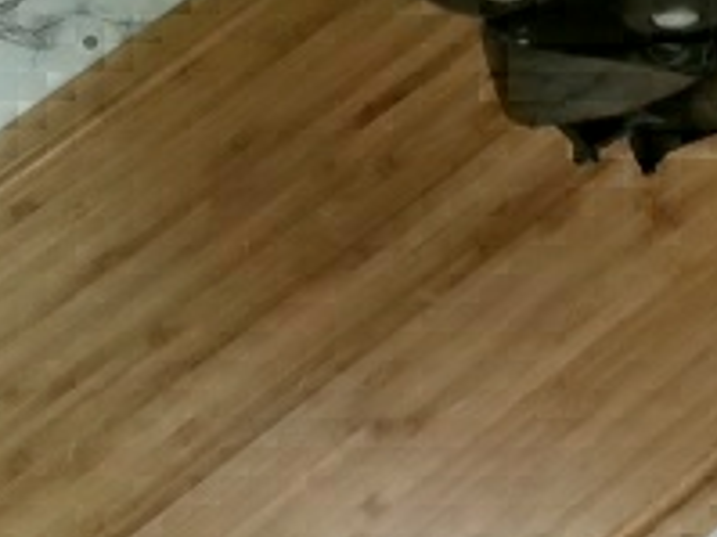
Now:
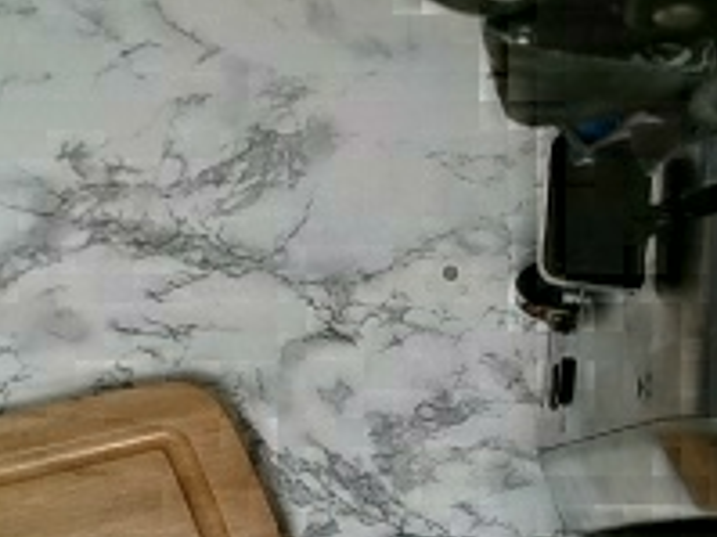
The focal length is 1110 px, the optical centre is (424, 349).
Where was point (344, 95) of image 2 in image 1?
out of view
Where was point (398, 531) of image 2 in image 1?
out of view
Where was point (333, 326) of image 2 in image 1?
out of view
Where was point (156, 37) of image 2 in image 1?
out of view
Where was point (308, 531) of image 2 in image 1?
out of view
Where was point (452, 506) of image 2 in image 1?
out of view
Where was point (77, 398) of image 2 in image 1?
out of view
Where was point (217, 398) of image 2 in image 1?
out of view
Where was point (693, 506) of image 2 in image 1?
out of view
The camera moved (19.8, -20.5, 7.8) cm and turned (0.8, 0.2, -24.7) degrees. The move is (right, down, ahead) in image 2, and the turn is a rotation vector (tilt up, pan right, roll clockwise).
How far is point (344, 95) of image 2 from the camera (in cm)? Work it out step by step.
Match in image 1: out of view, so can't triangulate
Depth ≈ 43.6 cm
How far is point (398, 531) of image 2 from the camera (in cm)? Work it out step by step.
Match in image 1: out of view, so can't triangulate
Depth ≈ 40.8 cm
